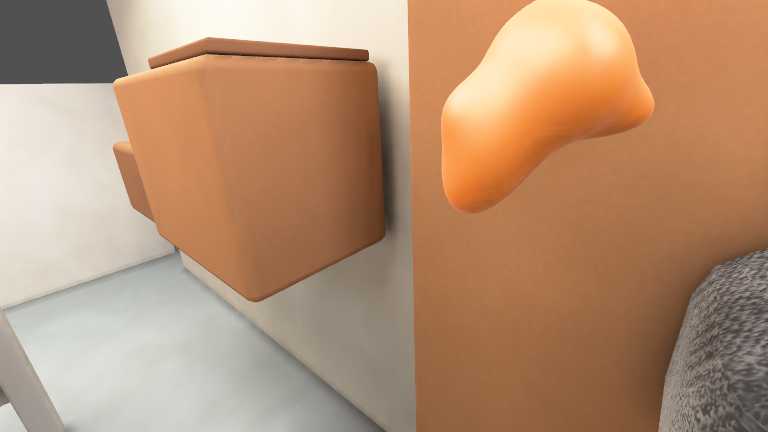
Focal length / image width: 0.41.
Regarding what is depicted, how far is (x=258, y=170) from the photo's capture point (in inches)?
19.61

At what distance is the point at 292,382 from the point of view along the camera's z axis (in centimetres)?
131.8

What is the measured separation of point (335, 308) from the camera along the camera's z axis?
3.569 ft

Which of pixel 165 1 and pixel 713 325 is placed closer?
pixel 713 325

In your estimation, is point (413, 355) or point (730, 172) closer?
point (730, 172)

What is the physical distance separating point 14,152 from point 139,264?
923 millimetres

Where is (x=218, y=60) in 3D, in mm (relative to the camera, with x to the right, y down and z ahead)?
(-216, -202, 431)

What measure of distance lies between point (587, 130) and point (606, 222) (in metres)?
0.184

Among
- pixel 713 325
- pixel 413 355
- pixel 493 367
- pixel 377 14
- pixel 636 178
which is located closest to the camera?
pixel 713 325

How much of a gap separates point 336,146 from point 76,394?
1.578 m

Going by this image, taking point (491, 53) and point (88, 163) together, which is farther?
point (88, 163)

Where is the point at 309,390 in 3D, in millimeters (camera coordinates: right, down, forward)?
(-288, 674, 1278)

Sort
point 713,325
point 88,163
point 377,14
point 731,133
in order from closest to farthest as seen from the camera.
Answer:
point 713,325, point 731,133, point 377,14, point 88,163

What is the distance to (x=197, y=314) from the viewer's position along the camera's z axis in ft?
5.812

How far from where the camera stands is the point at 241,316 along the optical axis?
1.737 m

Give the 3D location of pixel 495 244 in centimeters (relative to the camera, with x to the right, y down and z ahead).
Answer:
(13.1, 3.3, 38.9)

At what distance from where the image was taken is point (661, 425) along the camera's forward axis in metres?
0.254

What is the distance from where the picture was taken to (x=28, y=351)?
5.127 feet

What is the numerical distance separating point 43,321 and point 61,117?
3.756ft

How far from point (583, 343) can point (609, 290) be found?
0.072 m

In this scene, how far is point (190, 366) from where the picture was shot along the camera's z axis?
1.424 metres

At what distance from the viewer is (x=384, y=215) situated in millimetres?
745

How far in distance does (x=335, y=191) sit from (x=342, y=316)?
588 millimetres
